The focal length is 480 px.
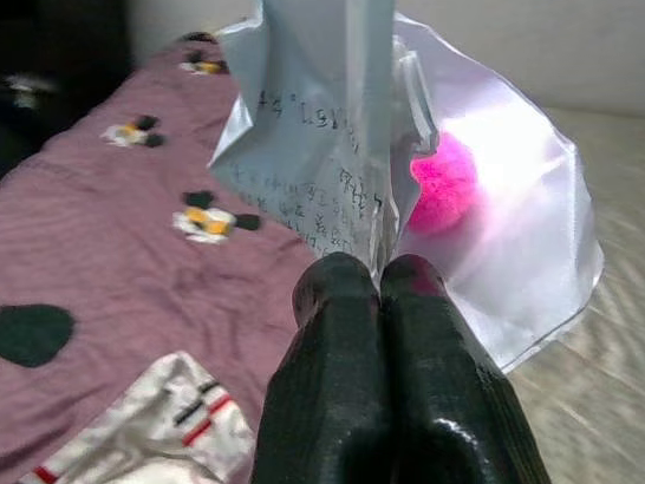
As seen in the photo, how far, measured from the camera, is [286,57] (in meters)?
0.123

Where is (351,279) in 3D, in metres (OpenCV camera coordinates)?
(0.005, 0.007, 0.089)

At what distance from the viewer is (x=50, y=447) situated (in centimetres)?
35.1

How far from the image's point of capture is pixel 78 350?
0.497 meters

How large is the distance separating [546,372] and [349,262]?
0.534m

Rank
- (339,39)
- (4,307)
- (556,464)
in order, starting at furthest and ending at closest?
(4,307), (556,464), (339,39)

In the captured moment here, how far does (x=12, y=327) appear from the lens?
0.518 meters

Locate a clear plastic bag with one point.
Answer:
(475,200)

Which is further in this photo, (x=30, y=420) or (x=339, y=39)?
(x=30, y=420)

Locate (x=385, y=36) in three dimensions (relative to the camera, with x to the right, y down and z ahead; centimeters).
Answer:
(1.2, -4.0, 9.5)

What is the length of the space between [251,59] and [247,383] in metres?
0.396

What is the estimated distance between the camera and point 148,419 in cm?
38.3

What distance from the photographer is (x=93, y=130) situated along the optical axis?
0.936 m

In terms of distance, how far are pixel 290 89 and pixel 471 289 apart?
7.2cm

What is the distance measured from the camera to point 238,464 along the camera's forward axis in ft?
1.169

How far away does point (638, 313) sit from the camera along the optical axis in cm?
64.6

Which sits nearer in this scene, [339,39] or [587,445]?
[339,39]

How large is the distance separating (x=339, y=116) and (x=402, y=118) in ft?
0.062
